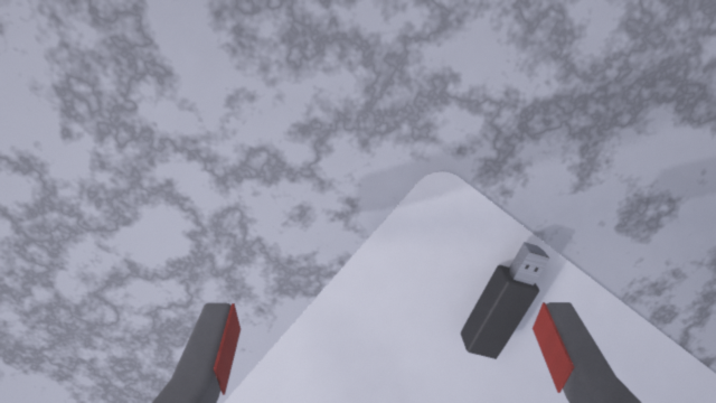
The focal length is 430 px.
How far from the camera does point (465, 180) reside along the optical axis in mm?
143

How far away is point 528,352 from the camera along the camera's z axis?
17.5 centimetres

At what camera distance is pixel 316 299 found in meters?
0.160

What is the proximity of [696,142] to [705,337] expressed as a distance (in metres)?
0.090

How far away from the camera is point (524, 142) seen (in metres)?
0.138

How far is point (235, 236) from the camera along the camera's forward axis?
0.487ft

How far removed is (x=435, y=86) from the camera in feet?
0.424

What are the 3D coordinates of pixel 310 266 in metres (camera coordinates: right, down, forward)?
(-0.017, 0.024, 0.155)

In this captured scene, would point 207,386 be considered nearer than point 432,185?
Yes

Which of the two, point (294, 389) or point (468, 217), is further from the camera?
point (294, 389)

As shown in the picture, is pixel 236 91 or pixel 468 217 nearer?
pixel 236 91

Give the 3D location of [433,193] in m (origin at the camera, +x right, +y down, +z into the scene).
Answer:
(0.025, -0.003, 0.143)

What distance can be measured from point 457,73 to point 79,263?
0.142m

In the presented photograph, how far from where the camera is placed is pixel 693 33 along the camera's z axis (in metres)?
0.125

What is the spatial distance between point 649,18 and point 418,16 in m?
0.066

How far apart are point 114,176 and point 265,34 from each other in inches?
2.63

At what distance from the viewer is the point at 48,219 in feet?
0.469
